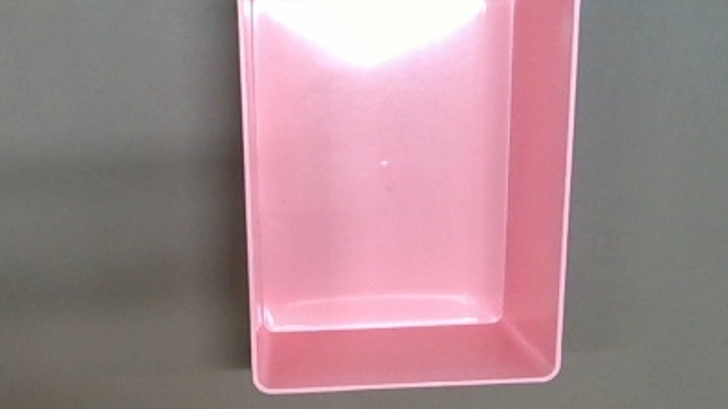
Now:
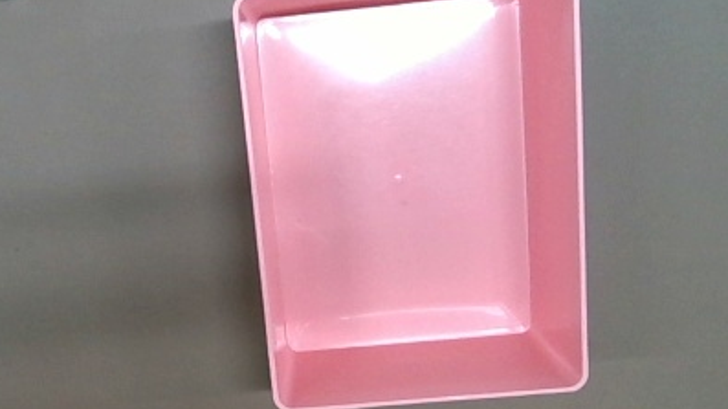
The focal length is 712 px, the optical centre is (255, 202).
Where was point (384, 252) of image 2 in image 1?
[365, 237]
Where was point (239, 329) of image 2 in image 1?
[216, 307]
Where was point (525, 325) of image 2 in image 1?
[497, 315]
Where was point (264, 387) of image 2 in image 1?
[241, 366]
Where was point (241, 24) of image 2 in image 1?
out of view
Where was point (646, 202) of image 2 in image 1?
[621, 201]
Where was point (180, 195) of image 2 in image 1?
[164, 169]
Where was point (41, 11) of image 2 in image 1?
out of view
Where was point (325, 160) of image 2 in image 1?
[313, 142]
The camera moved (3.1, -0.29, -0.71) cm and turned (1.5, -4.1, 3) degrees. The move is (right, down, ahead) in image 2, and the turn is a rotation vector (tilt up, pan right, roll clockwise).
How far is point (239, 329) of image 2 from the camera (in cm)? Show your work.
In image 1: (216, 307)
Lens distortion: small
Corrected for the turn = (216, 307) rotated by (-1.5, 4.1, -3) degrees = (273, 327)
Shift in x = 273 - 239 = 34 px
Pixels from centre = 273 - 255 = 18 px
Depth = (focal length × move right - pixels from centre × move ahead) / shift = (712 × 3.1 - 18 × (-0.71)) / 34 = (2207.2 - (-12.78)) / 34 = 2219.98 / 34 = 65.3 cm
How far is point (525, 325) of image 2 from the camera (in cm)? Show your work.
In image 1: (497, 315)
Lens distortion: small
Corrected for the turn = (497, 315) rotated by (-1.5, 4.1, -3) degrees = (563, 323)
Shift in x = 563 - 525 = 38 px
Pixels from centre = 563 - 255 = 308 px
Depth = (focal length × move right - pixels from centre × move ahead) / shift = (712 × 3.1 - 308 × (-0.71)) / 38 = (2207.2 - (-218.68)) / 38 = 2425.88 / 38 = 63.8 cm
